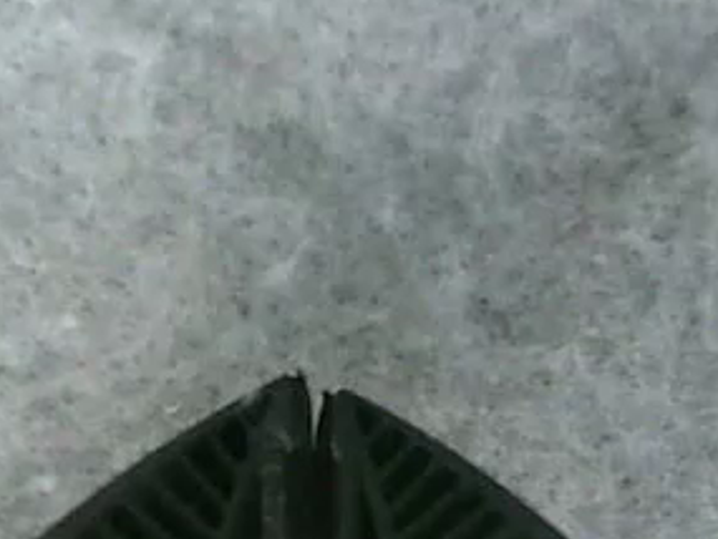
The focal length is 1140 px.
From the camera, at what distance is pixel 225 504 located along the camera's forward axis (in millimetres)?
109

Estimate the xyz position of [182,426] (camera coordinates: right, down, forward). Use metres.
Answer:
(-0.020, 0.018, 0.130)

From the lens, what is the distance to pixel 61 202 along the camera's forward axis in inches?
4.72

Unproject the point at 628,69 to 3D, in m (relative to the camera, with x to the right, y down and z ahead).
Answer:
(0.028, -0.021, 0.118)

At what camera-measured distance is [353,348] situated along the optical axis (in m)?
0.128

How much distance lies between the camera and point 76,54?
114 millimetres

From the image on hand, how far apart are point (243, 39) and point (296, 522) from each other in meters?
0.049

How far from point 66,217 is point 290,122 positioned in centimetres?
2.6

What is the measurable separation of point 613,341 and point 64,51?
0.067 meters

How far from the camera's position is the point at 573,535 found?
0.139 metres

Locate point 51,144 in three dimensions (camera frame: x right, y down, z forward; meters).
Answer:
(-0.032, -0.013, 0.118)

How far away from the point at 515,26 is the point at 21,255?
5.7cm

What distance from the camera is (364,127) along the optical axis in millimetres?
119

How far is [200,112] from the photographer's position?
117 mm

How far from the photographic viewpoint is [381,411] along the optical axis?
0.404ft

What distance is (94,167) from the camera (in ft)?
0.389

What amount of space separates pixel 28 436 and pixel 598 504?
2.62 inches
